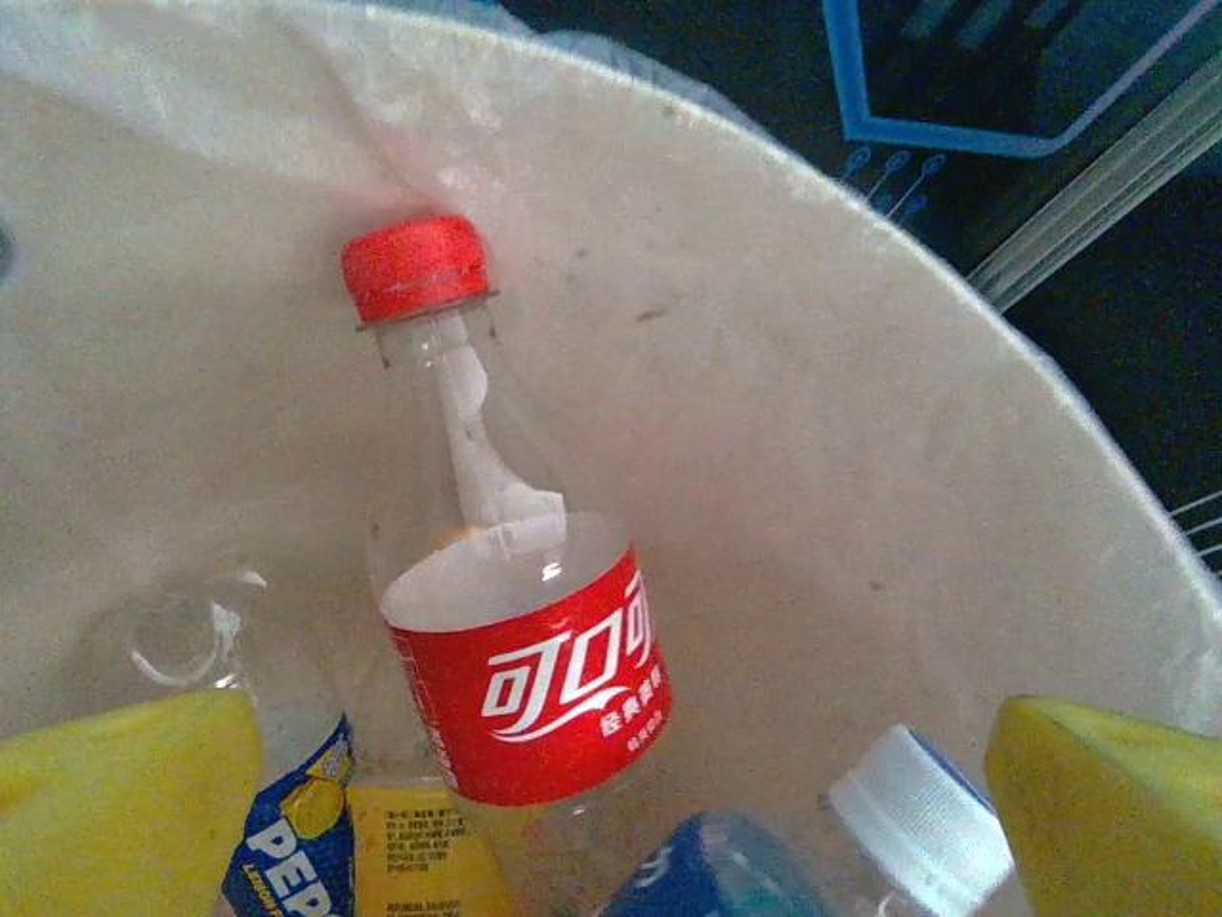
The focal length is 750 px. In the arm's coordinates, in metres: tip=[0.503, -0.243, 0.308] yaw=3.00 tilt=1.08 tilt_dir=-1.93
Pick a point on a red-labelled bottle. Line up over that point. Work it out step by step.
Red-labelled bottle: at (516, 648)
Spot straight below the gripper: (469, 814)
Offset right in the picture ≈ 0.000 m
Offset up in the picture ≈ 0.028 m
Picture right, in the arm's axes = (cos(yaw), sin(yaw)) = (cos(3.00), sin(3.00)) = (-0.990, 0.141)
Picture up, in the arm's axes = (-sin(yaw), cos(yaw)) = (-0.141, -0.990)
Move = offset right * picture right + offset up * picture up = 0.000 * (-0.990, 0.141) + 0.028 * (-0.141, -0.990) = (-0.004, -0.028) m
Target = tip + move = (0.503, -0.243) + (-0.004, -0.028) = (0.499, -0.271) m
Length of the move = sqrt((-0.004)^2 + (-0.028)^2) = 0.028 m
Lined up before the move (within 0.02 m)? 0.028 >= 0.02, so no
